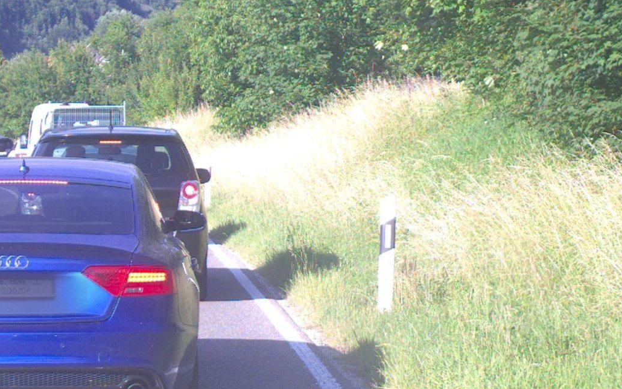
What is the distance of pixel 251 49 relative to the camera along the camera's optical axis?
2790 inches

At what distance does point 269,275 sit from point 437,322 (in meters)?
8.21

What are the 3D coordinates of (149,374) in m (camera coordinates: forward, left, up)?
(9.60, 0.75, -0.83)

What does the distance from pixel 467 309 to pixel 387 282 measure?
9.69 feet

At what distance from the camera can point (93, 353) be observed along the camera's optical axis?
951 cm

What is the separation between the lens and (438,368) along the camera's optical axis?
1208 centimetres

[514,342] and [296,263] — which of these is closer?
[514,342]

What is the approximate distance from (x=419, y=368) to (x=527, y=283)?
491cm

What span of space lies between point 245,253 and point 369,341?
12.0 m

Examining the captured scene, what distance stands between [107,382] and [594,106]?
15856 millimetres

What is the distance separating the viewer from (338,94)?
210 feet

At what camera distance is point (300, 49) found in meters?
63.6

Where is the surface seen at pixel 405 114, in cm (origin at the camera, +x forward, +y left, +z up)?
(5091, -233, 195)

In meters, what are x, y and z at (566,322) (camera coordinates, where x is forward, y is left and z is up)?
(13.85, -1.70, -0.85)

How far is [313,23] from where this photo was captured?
63.2 m

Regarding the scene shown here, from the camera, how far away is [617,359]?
36.6 ft

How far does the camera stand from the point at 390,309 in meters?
17.5

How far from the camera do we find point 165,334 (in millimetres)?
9640

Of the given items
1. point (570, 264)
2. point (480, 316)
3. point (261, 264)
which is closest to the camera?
point (480, 316)

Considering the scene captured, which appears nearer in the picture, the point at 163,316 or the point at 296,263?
the point at 163,316

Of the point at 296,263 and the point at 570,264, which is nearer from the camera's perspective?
the point at 570,264

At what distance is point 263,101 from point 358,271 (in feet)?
169

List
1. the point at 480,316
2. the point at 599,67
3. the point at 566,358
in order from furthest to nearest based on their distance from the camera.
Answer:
the point at 599,67 → the point at 480,316 → the point at 566,358
